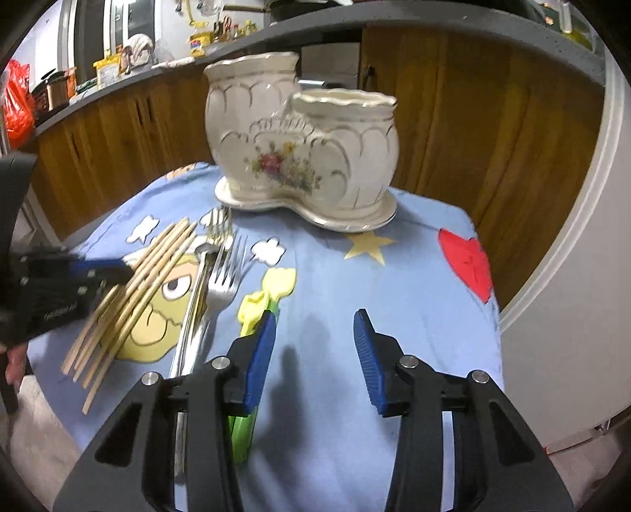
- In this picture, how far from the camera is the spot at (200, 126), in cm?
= 111.3
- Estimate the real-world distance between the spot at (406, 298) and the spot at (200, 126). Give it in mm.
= 1410
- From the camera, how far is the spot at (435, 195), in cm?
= 38.2
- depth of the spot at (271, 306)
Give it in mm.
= 160
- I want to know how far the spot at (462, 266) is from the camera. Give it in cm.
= 18.7
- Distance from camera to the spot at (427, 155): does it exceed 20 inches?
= no
